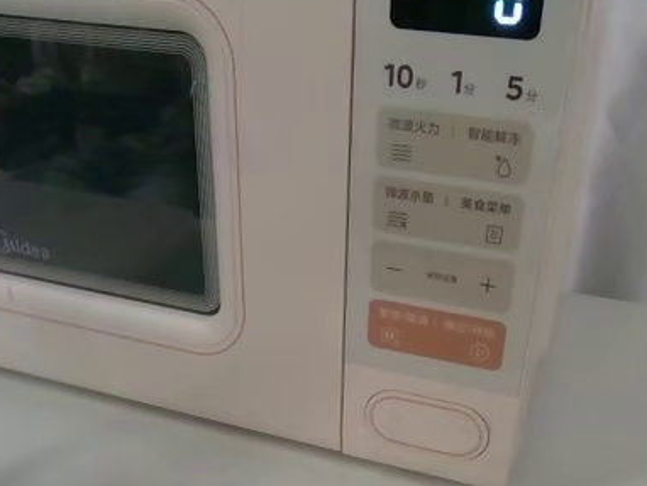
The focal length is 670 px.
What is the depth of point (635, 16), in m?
0.539
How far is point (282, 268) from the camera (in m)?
0.291
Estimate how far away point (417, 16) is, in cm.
23.2
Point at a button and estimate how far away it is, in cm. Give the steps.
Pixel: (425, 425)
Edge pixels: (365, 411), (488, 437)
Size in the image = sqrt((488 - 365)^2 + (437 - 411)^2) = 126 px
Physical size: about 5.7 cm
Depth = focal length * physical size / size in the image = 670 * 5.7 / 126 = 30.3 cm
